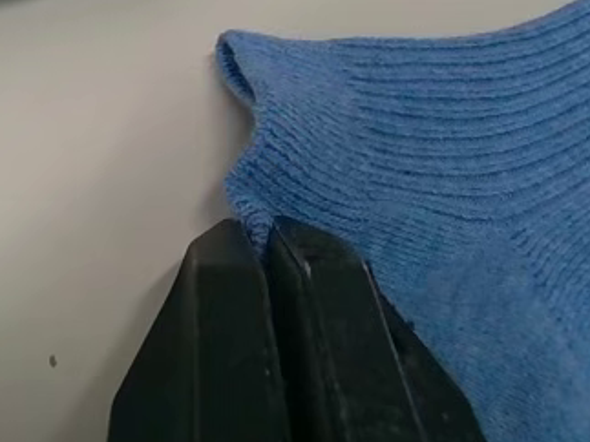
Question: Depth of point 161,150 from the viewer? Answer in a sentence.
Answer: Point 161,150 sits about 10.9 cm away.

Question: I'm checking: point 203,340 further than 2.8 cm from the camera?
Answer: yes

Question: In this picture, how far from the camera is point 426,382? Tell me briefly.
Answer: Roughly 6.9 cm.

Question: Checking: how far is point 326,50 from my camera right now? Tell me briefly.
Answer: Roughly 11.8 cm.

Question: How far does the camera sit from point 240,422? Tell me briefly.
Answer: 5.8 cm, roughly.

